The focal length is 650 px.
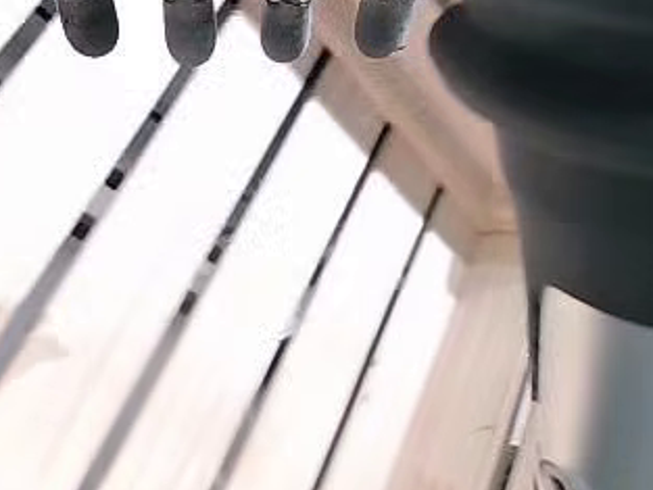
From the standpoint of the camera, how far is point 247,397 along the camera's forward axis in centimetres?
40.2

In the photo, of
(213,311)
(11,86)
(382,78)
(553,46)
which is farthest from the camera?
(382,78)

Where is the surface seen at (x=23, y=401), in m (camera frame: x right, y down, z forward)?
(-0.145, 0.075, 0.304)

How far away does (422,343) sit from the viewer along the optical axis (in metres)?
0.505

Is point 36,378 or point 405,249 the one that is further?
point 405,249

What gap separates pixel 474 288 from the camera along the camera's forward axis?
53.0cm

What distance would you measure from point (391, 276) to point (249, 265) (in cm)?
12.6

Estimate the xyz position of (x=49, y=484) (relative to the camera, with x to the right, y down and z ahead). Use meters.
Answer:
(-0.135, 0.116, 0.312)

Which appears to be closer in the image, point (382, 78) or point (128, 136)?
point (128, 136)

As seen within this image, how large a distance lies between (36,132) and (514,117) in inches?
11.18

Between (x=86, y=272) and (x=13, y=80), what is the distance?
0.335 ft

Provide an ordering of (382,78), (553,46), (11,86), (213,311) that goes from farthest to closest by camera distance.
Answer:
(382,78) > (213,311) > (11,86) > (553,46)

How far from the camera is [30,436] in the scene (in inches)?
12.03

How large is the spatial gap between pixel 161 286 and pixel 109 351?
0.146 feet

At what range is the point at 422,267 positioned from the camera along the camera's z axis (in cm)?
50.4

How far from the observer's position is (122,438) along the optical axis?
1.126ft

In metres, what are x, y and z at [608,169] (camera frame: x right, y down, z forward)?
(0.028, -0.008, 0.071)

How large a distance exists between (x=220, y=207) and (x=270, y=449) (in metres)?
0.155

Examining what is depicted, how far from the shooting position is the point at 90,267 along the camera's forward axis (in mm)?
327

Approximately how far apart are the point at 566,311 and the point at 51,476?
29.8 centimetres

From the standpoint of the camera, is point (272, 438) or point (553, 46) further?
point (272, 438)

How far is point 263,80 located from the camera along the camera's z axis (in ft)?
1.294

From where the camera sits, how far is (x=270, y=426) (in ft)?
1.359
